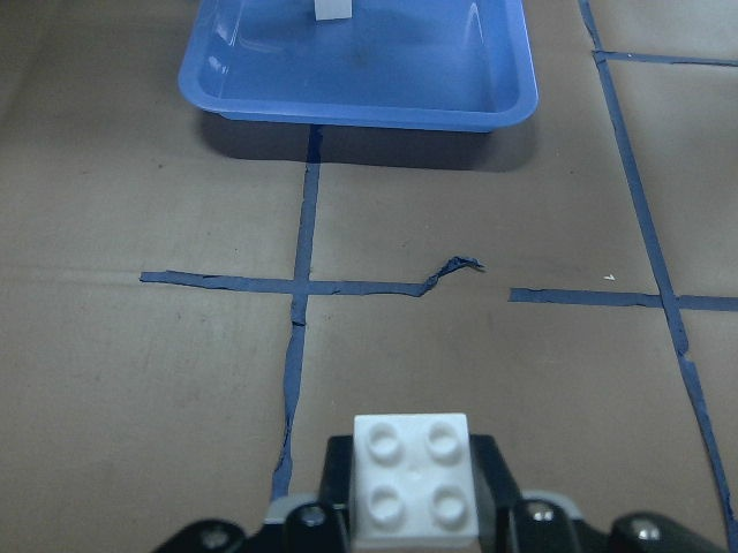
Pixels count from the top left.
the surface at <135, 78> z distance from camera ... 17.1 inches
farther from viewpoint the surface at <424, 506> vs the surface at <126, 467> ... the surface at <126, 467>
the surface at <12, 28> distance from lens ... 18.1 inches
